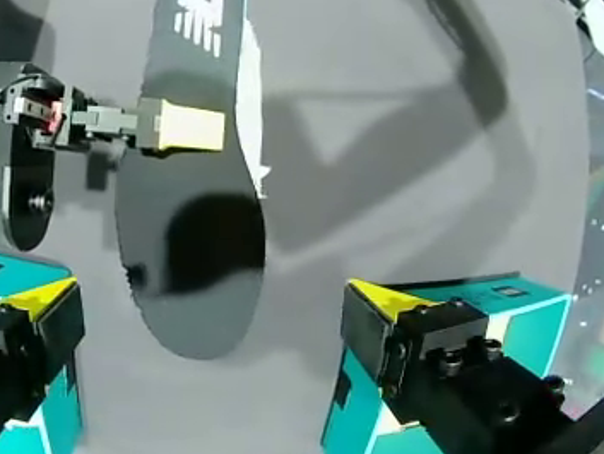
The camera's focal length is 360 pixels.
[INFO] sensor-to-insole at (x=190, y=177) distance (centimeters): 19.9
[INFO] farther object (the surface at (x=344, y=28) | the surface at (x=206, y=352)): surface at (x=344, y=28)
[INFO] depth to the surface at (x=486, y=88) (centimeters): 54.7
[INFO] the surface at (x=154, y=436) depth (centimeters): 47.7
[INFO] the surface at (x=409, y=125) observed depth (centimeters): 51.0
